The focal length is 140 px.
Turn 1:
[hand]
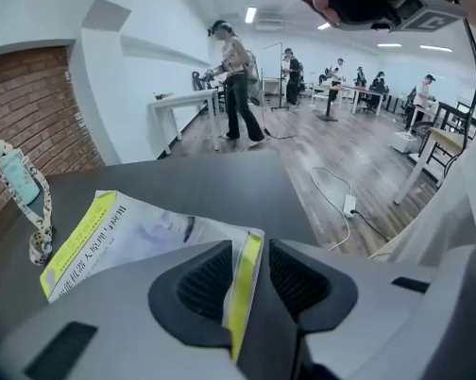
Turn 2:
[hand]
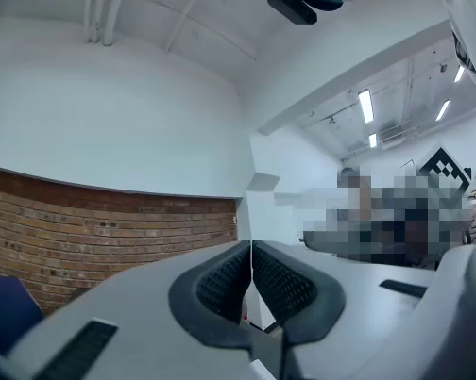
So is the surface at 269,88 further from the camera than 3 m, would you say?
no
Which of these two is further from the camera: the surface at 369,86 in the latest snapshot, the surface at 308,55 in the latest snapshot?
That would be the surface at 369,86 in the latest snapshot.
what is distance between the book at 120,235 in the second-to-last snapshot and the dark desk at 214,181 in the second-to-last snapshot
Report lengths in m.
approx 0.164 m
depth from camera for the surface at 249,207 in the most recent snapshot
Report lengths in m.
Approximately 1.526 m.
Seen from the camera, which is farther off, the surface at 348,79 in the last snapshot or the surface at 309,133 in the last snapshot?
The surface at 309,133 in the last snapshot is deeper.
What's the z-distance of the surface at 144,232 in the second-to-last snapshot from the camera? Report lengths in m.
Somewhere near 0.169 m.
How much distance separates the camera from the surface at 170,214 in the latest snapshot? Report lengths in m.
Around 1.227 m.
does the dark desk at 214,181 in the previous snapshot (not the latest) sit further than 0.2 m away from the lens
yes
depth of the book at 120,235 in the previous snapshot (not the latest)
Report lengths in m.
About 0.163 m.
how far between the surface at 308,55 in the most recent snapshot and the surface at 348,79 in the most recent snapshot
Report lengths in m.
About 0.631 m apart.
